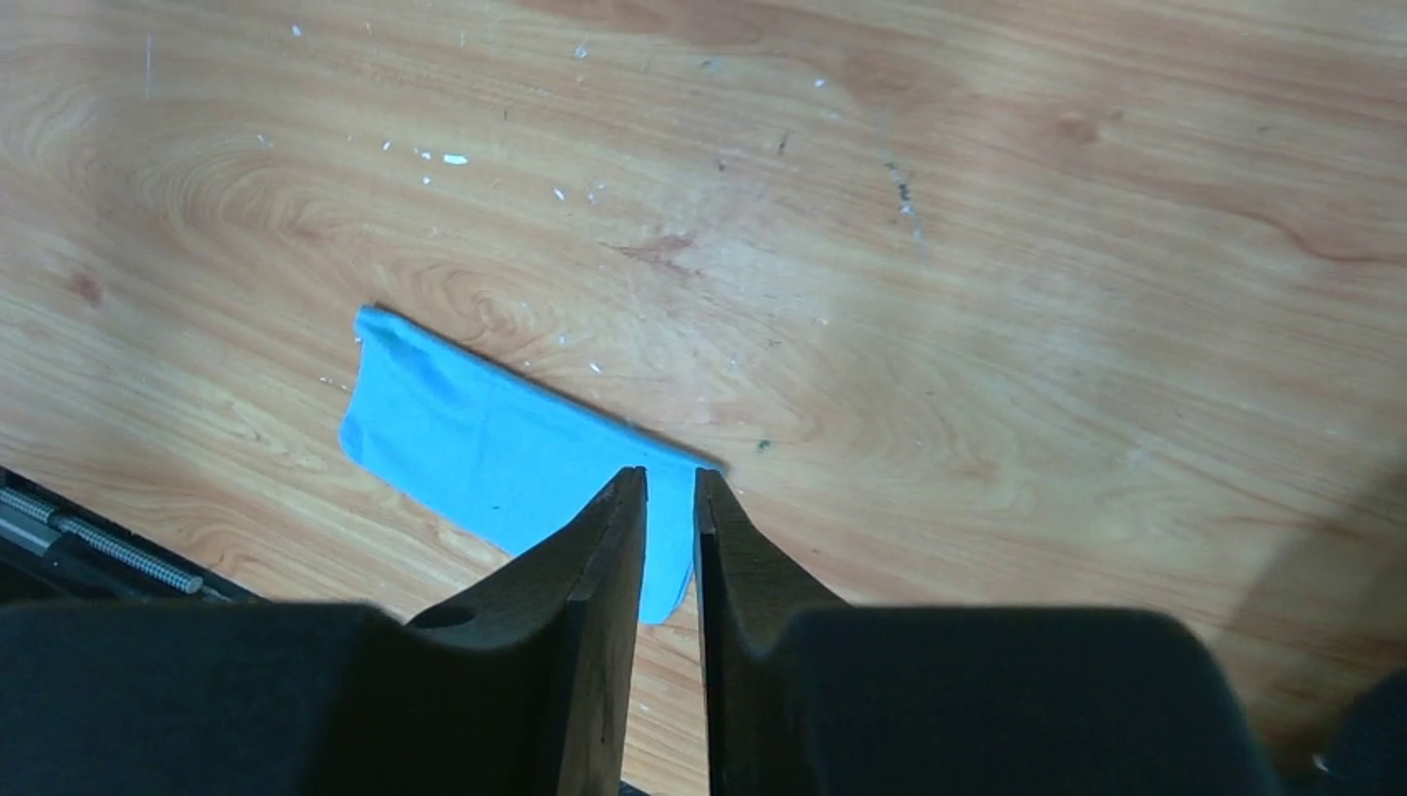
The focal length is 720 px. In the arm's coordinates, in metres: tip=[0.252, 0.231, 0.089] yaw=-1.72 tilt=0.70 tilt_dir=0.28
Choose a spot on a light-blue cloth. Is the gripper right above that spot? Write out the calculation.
Light-blue cloth: pixel (477, 440)
Going straight down, the gripper lands at: (755, 404)
Gap right in the picture ≈ -0.100 m
Gap up in the picture ≈ -0.021 m
Picture right, in the arm's axes = (cos(yaw), sin(yaw)) = (cos(-1.72), sin(-1.72)) = (-0.149, -0.989)
Picture up, in the arm's axes = (-sin(yaw), cos(yaw)) = (0.989, -0.149)
Move = gap right · picture right + gap up · picture up = -0.100 · (-0.149, -0.989) + (-0.021) · (0.989, -0.149) = (-0.006, 0.102) m
Goal = tip + move = (0.252, 0.231) + (-0.006, 0.102) = (0.246, 0.333) m
Distance to move = √((-0.006)² + 0.102²) = 0.102 m
Lined up (within 0.02 m)? 0.102 ≥ 0.02, so no
